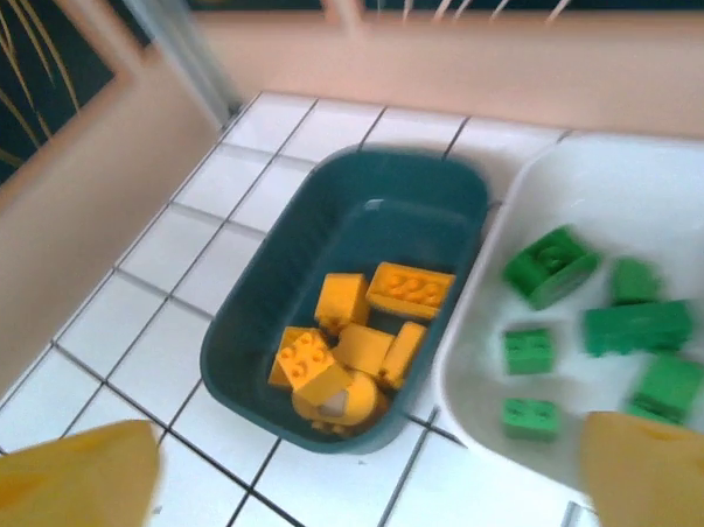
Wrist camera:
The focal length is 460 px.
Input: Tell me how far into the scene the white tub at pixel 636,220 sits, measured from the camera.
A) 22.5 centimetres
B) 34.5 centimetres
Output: B) 34.5 centimetres
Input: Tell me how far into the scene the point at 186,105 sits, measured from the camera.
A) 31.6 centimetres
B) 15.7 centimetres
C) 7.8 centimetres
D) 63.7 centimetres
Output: D) 63.7 centimetres
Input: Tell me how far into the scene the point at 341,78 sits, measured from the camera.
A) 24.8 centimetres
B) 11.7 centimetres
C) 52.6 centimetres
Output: C) 52.6 centimetres
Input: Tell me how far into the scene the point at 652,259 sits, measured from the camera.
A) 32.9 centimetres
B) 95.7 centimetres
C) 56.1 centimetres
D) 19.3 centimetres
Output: A) 32.9 centimetres
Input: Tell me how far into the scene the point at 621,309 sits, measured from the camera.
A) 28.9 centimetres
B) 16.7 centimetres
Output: A) 28.9 centimetres
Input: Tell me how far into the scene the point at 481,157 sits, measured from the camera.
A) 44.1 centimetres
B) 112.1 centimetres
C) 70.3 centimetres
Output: A) 44.1 centimetres
